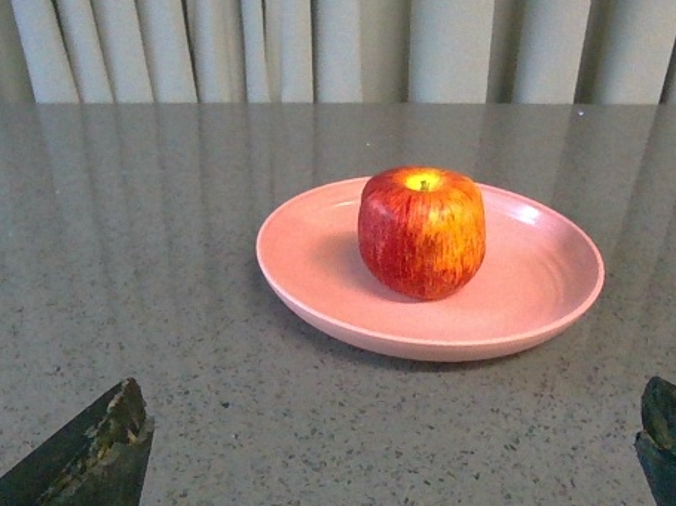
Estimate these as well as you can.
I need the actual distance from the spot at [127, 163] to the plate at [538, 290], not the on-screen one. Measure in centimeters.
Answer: 38.7
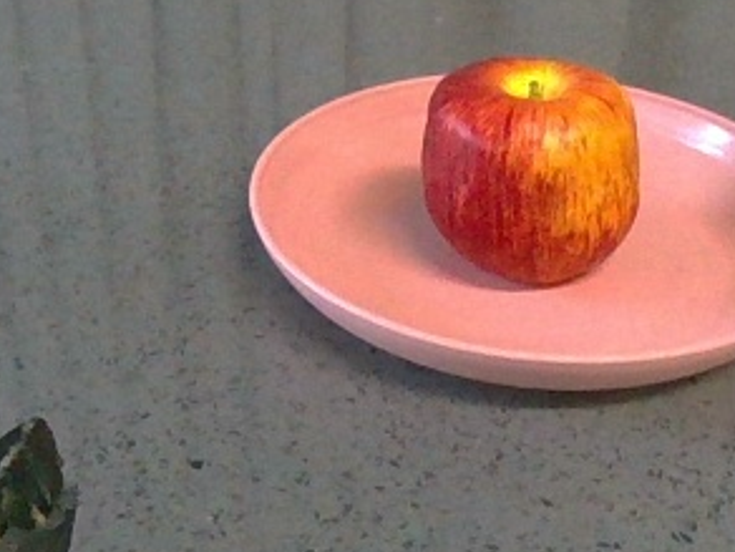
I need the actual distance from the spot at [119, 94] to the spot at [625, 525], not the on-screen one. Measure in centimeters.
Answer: 33.9
